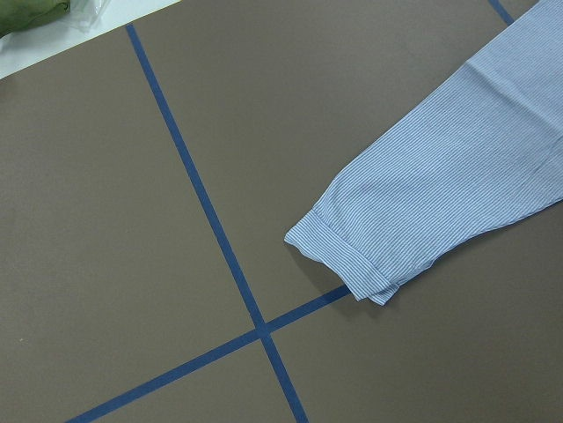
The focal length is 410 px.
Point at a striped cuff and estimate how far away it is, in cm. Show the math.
Position in the image: (315, 240)
Edges: (297, 223), (385, 302)
Size in pixels = √((385 − 297)² + (302 − 223)²) = 118 px
Real size ≈ 11.2 cm
Distance from the camera = focal length × real size ÷ size in pixels = 410 × 11.2 ÷ 118 = 38.9 cm
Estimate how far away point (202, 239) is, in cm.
41.7
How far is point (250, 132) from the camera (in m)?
0.448
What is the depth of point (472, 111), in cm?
43.8
